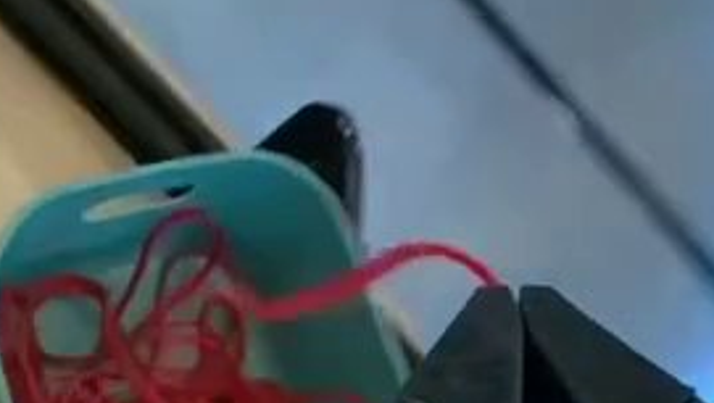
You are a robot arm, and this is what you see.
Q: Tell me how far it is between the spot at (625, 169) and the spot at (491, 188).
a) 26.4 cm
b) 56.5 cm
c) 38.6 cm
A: c
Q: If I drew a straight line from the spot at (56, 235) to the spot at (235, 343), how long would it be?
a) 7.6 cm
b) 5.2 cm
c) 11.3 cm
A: a
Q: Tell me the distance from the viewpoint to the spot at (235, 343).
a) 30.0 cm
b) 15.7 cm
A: a
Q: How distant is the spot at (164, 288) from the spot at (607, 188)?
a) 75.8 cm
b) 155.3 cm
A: b
